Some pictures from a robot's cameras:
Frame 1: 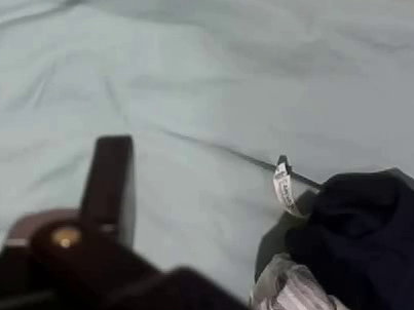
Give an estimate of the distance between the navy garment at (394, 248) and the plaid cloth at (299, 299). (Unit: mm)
84 millimetres
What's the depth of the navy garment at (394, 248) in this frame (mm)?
595 millimetres
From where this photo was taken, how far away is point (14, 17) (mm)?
639 millimetres
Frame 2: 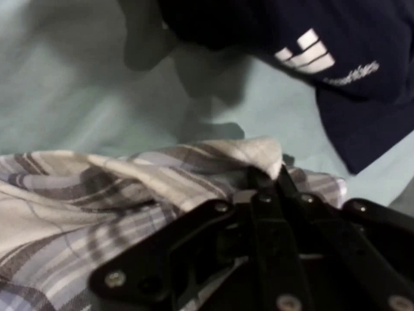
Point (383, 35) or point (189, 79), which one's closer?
point (383, 35)
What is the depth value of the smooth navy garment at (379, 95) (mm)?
223 millimetres
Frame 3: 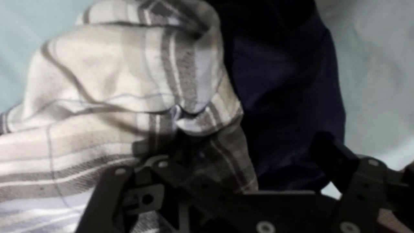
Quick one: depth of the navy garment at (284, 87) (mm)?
160 millimetres
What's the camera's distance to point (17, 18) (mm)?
172 millimetres
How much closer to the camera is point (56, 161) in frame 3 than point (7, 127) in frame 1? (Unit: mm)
534 millimetres
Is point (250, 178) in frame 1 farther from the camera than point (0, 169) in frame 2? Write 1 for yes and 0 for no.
1
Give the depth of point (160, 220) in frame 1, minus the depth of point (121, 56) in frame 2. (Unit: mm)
429 millimetres
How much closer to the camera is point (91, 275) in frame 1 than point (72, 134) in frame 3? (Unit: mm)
22 millimetres
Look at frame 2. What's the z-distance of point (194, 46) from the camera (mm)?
239 millimetres
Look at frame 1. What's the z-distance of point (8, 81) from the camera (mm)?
655 millimetres
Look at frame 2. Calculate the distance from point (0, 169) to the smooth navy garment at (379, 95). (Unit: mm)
261 millimetres
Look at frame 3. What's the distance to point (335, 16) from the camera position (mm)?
170 millimetres
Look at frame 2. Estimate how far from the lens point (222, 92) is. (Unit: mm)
242 millimetres
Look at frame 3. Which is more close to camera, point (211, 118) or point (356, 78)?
point (211, 118)
